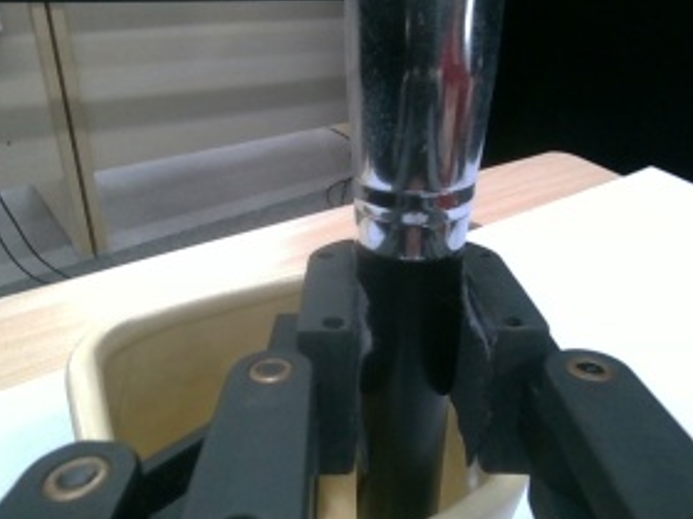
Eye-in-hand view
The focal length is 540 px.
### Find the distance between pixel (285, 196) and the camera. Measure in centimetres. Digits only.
184

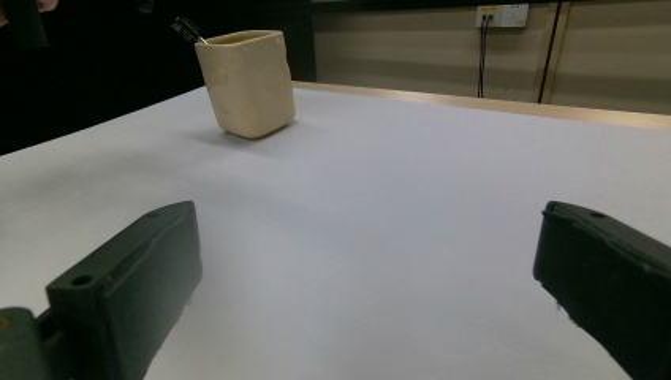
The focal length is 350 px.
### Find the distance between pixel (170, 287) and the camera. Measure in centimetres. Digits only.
7

